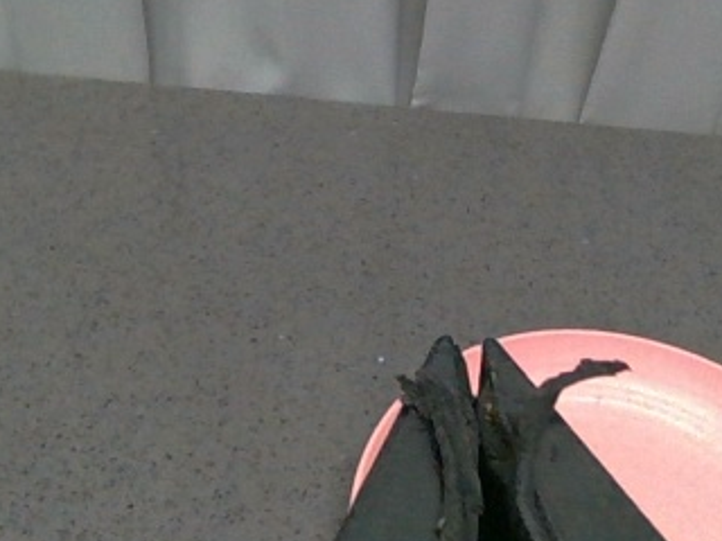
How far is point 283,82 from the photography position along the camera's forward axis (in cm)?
68.1

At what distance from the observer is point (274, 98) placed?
678 mm

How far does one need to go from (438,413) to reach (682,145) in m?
0.619

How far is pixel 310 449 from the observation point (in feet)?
1.391

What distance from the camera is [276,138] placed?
631 mm

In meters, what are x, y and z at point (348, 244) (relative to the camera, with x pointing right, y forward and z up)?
(-0.007, 0.542, 0.016)

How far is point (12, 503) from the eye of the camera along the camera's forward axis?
396 mm

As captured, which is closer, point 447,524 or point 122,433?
point 447,524

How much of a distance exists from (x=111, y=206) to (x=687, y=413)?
353 mm

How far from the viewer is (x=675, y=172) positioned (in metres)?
0.624

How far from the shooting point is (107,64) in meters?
0.681

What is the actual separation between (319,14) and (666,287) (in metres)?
0.306

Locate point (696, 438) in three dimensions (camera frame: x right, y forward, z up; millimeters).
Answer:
(158, 428, -79)

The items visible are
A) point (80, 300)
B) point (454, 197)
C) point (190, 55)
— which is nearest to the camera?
point (80, 300)

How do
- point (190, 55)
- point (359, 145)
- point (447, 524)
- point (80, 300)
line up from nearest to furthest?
1. point (447, 524)
2. point (80, 300)
3. point (359, 145)
4. point (190, 55)

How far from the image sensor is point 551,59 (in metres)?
0.648

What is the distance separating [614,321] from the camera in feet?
1.649

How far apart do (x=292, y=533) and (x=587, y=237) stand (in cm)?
27.4

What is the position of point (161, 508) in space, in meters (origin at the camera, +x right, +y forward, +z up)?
(-0.086, 0.398, -0.102)

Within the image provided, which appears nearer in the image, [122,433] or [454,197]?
[122,433]

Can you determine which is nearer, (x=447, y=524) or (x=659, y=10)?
(x=447, y=524)

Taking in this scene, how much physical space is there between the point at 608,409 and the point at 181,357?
214 mm
